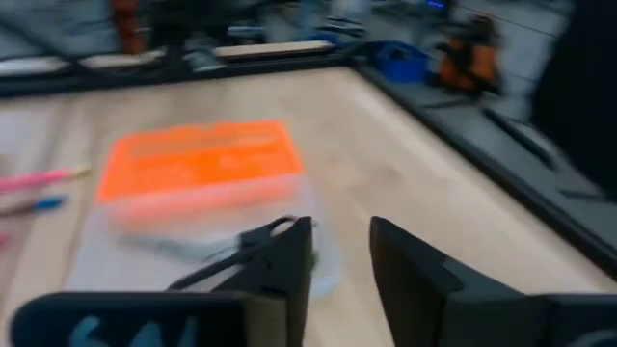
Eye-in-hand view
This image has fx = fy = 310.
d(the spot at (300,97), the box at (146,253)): 0.39 m.
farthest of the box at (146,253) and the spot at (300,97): The spot at (300,97).
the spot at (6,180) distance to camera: 0.37 m.
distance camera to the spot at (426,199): 0.40 m.
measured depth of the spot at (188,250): 0.31 m.
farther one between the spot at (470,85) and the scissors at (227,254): The spot at (470,85).
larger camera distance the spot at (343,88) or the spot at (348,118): The spot at (343,88).
